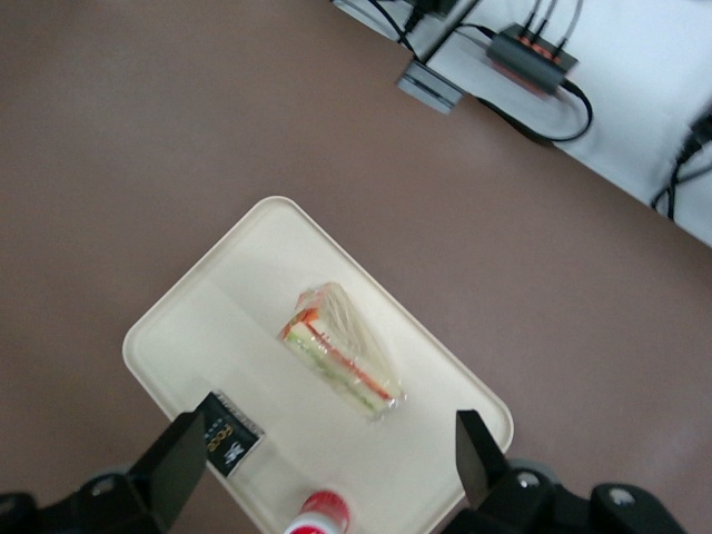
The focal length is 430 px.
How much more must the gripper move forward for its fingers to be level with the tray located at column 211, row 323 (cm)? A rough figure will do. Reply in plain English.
Along where the gripper points, the separation between its tips and the tray located at column 211, row 323 is 33 cm.
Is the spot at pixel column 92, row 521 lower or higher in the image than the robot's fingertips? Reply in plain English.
The spot at pixel column 92, row 521 is lower in the image.
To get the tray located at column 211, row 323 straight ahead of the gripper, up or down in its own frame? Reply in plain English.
For pointing at the tray located at column 211, row 323, the required vertical shift in gripper coordinates is down.
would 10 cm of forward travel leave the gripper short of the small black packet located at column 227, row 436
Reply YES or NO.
YES
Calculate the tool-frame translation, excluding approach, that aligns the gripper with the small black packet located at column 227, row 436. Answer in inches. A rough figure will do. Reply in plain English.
To center the small black packet located at column 227, row 436 on the tool axis, the gripper moves 5 in left and 6 in down.
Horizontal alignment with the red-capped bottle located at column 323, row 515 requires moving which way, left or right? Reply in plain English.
With the gripper as reference, the red-capped bottle located at column 323, row 515 sits to the left.
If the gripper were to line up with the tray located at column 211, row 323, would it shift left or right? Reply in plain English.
To grasp the tray located at column 211, row 323, the jaws have to slide left.
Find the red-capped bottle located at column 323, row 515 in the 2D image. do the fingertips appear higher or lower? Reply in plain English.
In the 2D image, the fingertips appear higher than the red-capped bottle located at column 323, row 515.
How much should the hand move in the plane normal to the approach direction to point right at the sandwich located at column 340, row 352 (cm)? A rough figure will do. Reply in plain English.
To line the gripper up with the sandwich located at column 340, row 352 in its own frame, it should move 1 cm left and 5 cm down.
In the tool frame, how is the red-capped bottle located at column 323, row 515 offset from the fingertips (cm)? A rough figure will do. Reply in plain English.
In the tool frame, the offset from the fingertips to the red-capped bottle located at column 323, row 515 is 2 cm left, 20 cm down and 20 cm forward.
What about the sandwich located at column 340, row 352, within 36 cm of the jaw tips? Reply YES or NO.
YES
